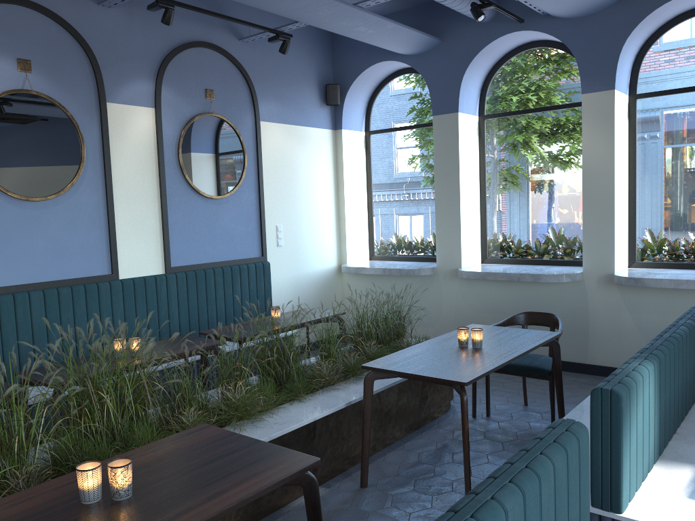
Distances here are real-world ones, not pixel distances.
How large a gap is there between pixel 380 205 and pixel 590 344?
318cm

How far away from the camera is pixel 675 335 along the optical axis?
3.22 metres

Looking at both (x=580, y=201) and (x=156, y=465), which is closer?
(x=156, y=465)

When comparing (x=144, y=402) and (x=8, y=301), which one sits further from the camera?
(x=8, y=301)

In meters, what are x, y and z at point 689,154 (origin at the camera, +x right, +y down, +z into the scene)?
(3.18, -0.99, 5.58)

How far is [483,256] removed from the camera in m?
6.96

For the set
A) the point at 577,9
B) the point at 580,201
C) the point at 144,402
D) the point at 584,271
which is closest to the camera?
the point at 144,402

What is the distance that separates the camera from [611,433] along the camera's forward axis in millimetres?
2352

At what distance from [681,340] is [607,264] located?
8.33 feet

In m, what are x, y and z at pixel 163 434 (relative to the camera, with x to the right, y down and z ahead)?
(-1.01, 0.96, 3.31)

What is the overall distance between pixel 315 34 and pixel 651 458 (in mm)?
6033

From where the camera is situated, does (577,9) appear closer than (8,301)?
No

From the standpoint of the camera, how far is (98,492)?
199cm

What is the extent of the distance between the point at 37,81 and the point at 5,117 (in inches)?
15.8

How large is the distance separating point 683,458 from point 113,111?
4.86m

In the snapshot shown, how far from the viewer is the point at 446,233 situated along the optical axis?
21.9 ft

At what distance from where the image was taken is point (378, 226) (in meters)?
7.87

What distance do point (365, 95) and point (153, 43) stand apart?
2.93 meters

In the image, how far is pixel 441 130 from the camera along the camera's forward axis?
6617mm

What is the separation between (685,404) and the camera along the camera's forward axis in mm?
3340

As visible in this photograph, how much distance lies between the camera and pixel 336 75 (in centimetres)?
746

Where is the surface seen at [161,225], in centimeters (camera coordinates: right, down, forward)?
(-173, -33, 562)

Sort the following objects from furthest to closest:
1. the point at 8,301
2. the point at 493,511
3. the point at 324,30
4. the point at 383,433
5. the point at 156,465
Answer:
1. the point at 324,30
2. the point at 8,301
3. the point at 383,433
4. the point at 156,465
5. the point at 493,511
